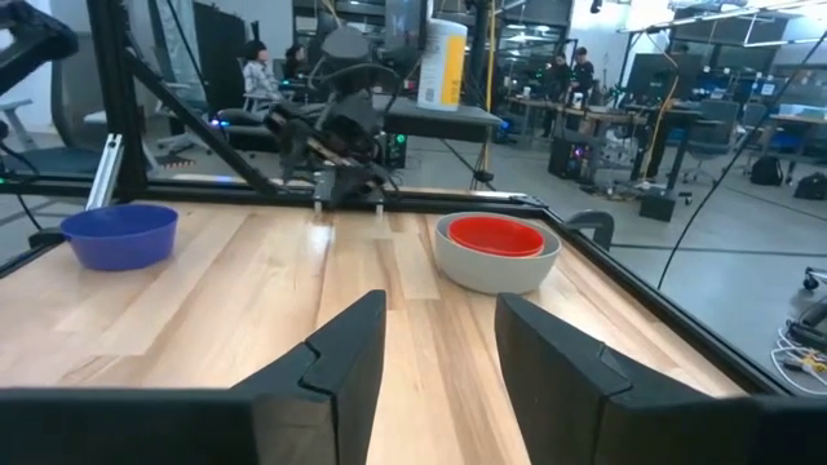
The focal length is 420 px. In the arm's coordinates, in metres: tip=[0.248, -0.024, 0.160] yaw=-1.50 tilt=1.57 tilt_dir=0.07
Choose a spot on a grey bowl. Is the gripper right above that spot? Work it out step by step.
Grey bowl: at (499, 268)
Where the gripper would land: below the image
Offset right in the image ≈ 0.105 m
Offset up in the image ≈ 0.340 m
Image right, in the arm's axes = (cos(yaw), sin(yaw)) = (cos(-1.50), sin(-1.50)) = (0.071, -0.997)
Image up, in the arm's axes = (-sin(yaw), cos(yaw)) = (0.997, 0.071)
Move = offset right * image right + offset up * image up = 0.105 * (0.071, -0.997) + 0.340 * (0.997, 0.071) = (0.346, -0.081) m
New position = tip + move = (0.248, -0.024) + (0.346, -0.081) = (0.594, -0.105) m
Distance to move = sqrt(0.346^2 + (-0.081)^2) = 0.355 m
Lined up (within 0.02 m)? 0.355 >= 0.02, so no
